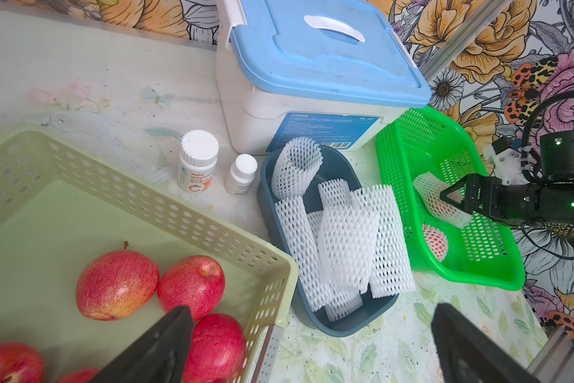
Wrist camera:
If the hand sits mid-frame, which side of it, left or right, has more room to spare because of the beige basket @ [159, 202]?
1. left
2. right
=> 2
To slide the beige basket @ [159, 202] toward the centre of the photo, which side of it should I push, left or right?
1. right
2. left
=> 2
